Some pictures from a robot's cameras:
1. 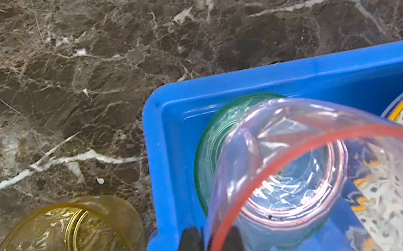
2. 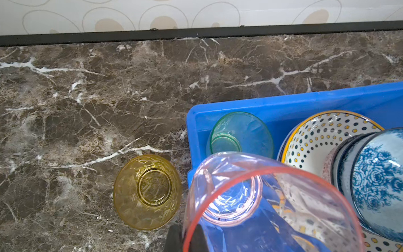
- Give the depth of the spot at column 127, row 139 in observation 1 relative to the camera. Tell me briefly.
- About 301 mm.
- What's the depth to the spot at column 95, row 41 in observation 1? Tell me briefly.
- 301 mm, roughly.
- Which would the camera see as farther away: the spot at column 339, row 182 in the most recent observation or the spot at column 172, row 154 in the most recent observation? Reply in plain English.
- Looks like the spot at column 172, row 154 in the most recent observation.
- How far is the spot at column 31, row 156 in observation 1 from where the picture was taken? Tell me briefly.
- Somewhere near 302 mm.
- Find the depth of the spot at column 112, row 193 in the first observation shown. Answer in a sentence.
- I'd say 301 mm.
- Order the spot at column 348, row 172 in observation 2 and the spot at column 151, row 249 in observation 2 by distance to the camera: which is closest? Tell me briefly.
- Going with the spot at column 348, row 172 in observation 2.
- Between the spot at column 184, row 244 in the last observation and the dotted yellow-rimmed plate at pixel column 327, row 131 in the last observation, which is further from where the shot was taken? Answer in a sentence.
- The dotted yellow-rimmed plate at pixel column 327, row 131 in the last observation is further.
